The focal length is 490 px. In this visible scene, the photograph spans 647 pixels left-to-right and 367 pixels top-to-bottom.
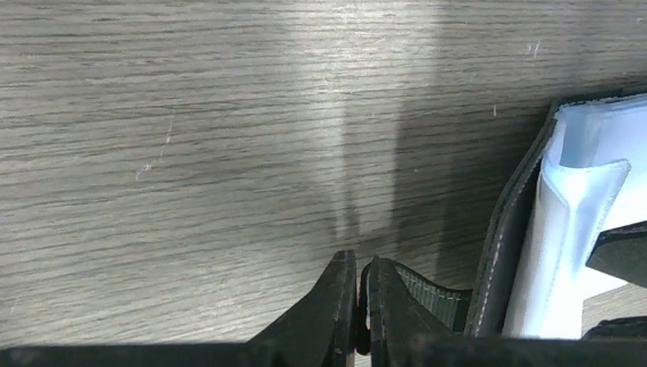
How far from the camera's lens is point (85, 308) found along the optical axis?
0.479 feet

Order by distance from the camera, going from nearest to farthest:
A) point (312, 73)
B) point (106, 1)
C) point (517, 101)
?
point (106, 1) < point (312, 73) < point (517, 101)

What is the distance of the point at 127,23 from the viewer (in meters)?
0.12

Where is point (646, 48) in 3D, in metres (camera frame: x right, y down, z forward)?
(0.118, -0.050, 0.170)

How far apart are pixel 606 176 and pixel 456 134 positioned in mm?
53

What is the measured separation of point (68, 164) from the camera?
125 millimetres

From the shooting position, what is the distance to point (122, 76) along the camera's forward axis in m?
0.12

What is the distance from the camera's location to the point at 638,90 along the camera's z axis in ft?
0.59

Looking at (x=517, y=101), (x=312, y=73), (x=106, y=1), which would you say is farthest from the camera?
(x=517, y=101)

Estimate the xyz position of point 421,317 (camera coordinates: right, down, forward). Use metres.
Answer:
(0.019, 0.026, 0.092)

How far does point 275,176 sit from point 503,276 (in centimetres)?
8.2

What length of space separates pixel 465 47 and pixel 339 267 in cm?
7.6

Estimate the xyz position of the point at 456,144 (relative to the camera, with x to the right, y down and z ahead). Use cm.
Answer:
(4.5, -1.3, 16.2)

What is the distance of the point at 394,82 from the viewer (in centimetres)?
14.3

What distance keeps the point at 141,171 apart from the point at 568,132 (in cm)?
13.5

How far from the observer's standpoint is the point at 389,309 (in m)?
0.10

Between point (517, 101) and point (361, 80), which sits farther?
point (517, 101)

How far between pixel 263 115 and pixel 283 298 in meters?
0.07

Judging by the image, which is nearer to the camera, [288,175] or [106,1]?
[106,1]

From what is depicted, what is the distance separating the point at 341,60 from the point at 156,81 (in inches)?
1.87

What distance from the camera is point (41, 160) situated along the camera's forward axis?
0.12 meters

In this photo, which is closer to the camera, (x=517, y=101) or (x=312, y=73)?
(x=312, y=73)

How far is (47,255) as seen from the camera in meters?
0.14
